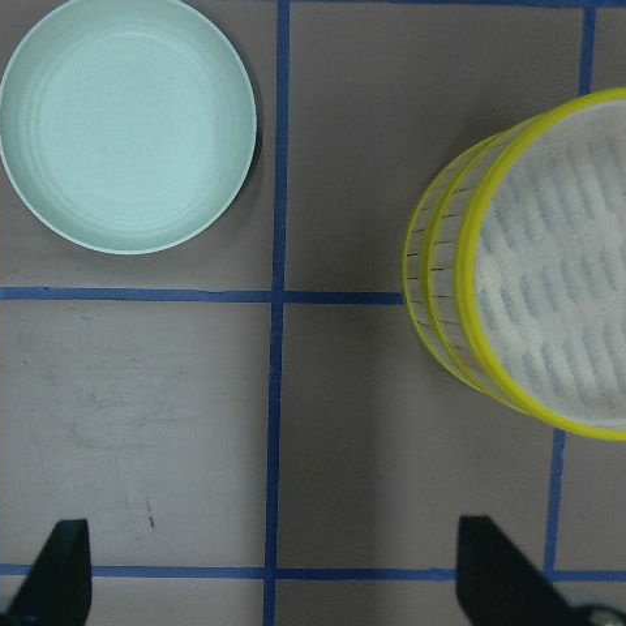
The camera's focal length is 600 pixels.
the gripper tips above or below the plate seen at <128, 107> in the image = Below
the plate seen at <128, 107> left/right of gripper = Left
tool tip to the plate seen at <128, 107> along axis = 13.6 in
